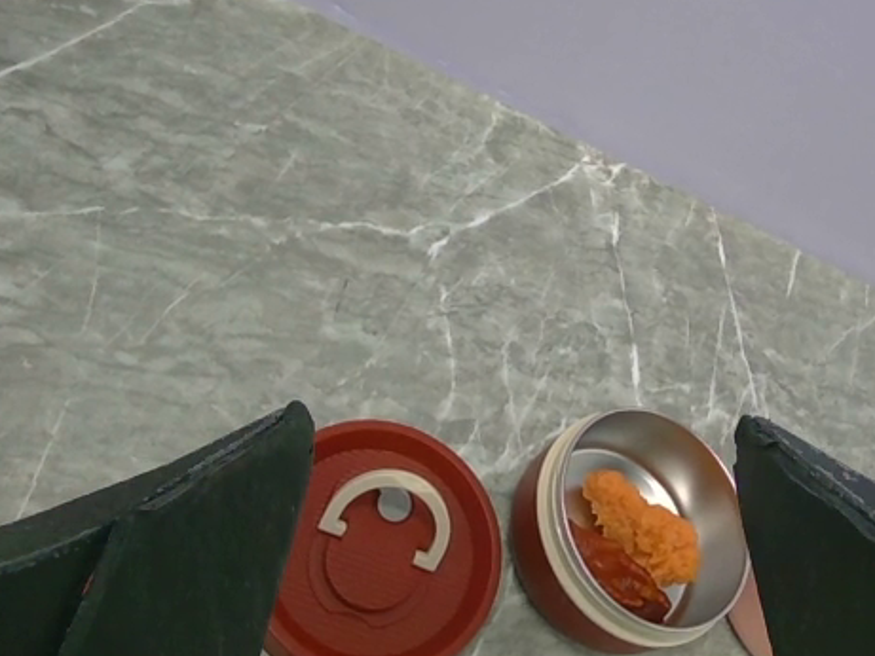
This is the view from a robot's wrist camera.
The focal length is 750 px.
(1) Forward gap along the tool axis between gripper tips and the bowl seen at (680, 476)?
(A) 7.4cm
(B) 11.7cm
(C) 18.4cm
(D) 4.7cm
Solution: (B) 11.7cm
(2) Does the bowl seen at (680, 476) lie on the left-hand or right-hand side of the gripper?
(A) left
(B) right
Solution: (B) right
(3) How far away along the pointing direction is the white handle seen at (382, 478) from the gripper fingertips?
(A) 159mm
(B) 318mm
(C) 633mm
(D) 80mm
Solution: (D) 80mm
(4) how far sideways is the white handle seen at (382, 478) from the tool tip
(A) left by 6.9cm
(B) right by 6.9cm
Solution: (A) left by 6.9cm
